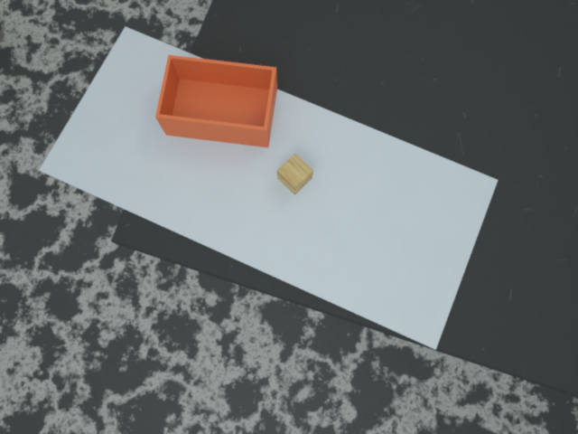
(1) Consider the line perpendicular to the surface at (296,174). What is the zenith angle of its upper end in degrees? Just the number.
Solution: 0
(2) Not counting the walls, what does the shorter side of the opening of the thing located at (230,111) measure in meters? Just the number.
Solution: 0.088
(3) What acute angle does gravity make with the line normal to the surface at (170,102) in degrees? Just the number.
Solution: 89
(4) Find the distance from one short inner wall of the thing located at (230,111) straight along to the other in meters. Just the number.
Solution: 0.148
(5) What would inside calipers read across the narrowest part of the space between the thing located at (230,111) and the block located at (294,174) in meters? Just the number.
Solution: 0.044
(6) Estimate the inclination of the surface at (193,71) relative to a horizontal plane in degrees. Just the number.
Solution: 90
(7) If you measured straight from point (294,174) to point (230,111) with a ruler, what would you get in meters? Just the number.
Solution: 0.152
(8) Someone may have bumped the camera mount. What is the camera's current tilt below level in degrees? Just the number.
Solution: 76
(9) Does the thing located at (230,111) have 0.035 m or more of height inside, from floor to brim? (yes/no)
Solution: Yes
